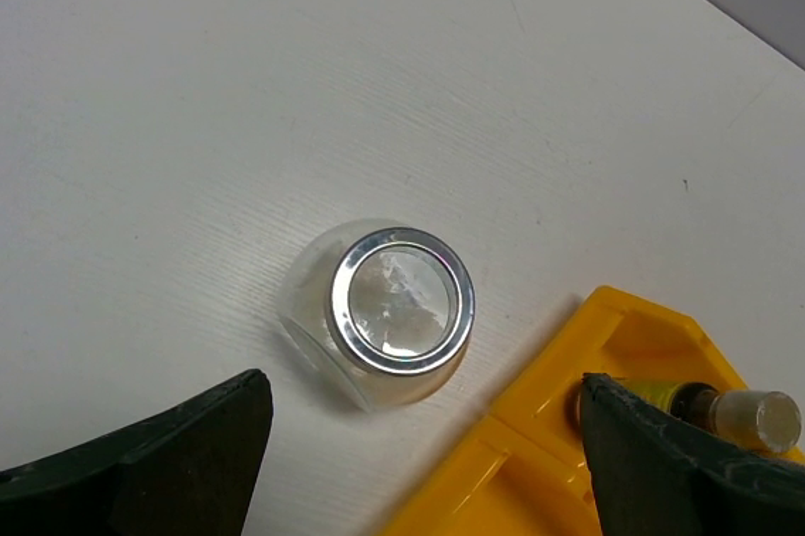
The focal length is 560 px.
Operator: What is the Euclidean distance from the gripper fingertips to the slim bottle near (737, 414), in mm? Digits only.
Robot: 180
